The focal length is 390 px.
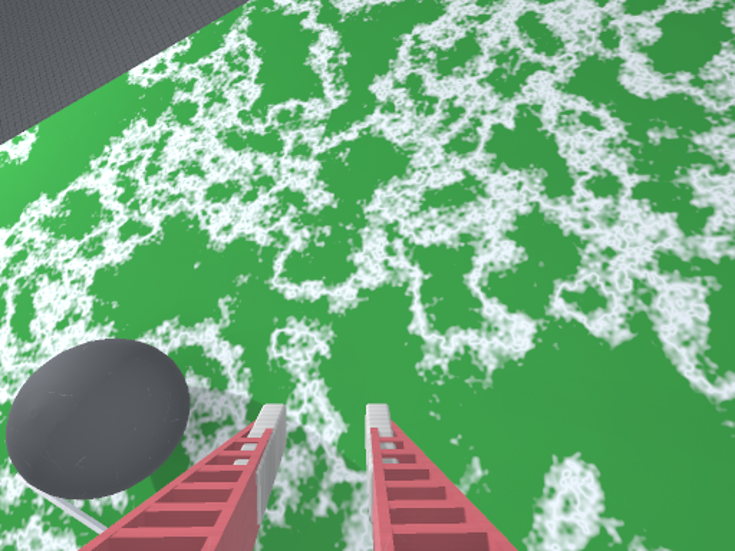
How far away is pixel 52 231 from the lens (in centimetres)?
26.1

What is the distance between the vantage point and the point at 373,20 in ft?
0.885

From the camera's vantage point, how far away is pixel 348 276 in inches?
8.23

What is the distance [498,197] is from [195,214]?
0.182m

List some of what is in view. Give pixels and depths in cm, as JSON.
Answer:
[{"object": "ball", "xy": [98, 419], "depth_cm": 14.4}]

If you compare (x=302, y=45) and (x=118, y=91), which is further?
(x=118, y=91)

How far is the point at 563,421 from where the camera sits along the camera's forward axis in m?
0.167

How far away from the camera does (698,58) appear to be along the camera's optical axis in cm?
21.3

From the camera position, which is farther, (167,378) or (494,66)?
(494,66)

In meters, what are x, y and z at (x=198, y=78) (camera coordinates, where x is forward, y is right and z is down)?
(0.284, -0.125, -0.146)

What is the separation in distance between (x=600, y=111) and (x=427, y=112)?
0.096m

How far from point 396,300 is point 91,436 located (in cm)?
13.9

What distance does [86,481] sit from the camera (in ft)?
0.475

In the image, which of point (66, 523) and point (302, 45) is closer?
point (66, 523)

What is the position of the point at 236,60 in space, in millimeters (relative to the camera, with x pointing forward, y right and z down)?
(283, -96, -158)

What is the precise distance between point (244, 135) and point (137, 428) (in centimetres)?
18.6

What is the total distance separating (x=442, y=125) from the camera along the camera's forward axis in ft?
0.754

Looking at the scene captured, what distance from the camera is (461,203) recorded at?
0.691 ft
